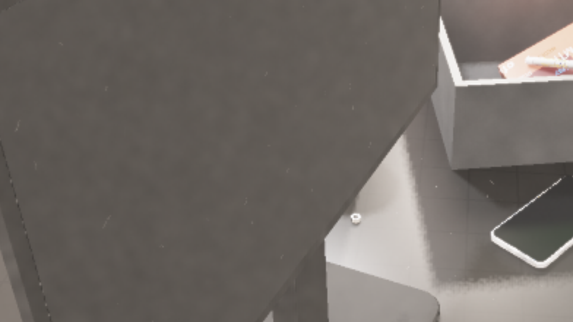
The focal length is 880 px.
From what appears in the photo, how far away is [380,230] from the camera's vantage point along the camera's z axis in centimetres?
97.9

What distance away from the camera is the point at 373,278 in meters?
0.906

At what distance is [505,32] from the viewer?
48.33 inches

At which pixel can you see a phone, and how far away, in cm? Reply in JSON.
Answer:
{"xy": [553, 221], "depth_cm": 95.6}

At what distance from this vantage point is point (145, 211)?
515mm

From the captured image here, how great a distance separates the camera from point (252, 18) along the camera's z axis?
0.563 metres

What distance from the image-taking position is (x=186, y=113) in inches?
20.68

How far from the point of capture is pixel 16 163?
1.365ft

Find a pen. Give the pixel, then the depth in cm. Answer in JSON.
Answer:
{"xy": [569, 65], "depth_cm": 106.1}

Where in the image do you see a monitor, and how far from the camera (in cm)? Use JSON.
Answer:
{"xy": [218, 138], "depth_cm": 56.5}
